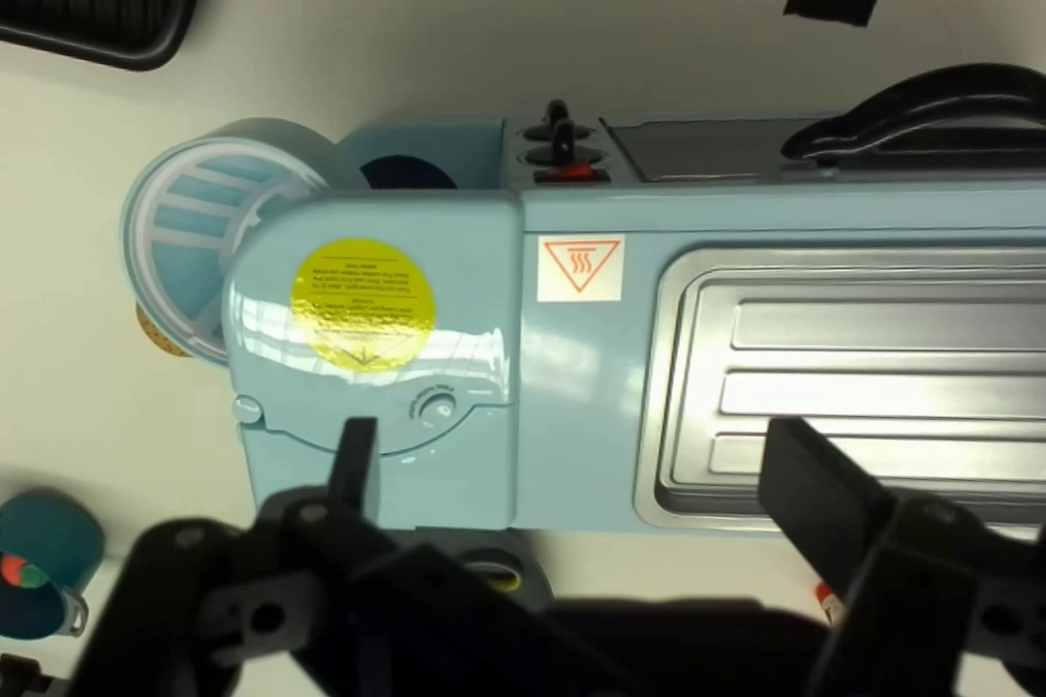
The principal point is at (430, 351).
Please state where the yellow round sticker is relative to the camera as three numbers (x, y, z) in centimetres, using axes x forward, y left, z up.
(31.3, 2.9, 2.2)
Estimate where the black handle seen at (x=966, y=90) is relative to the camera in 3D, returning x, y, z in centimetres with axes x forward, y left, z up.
(27.5, -20.7, 10.1)
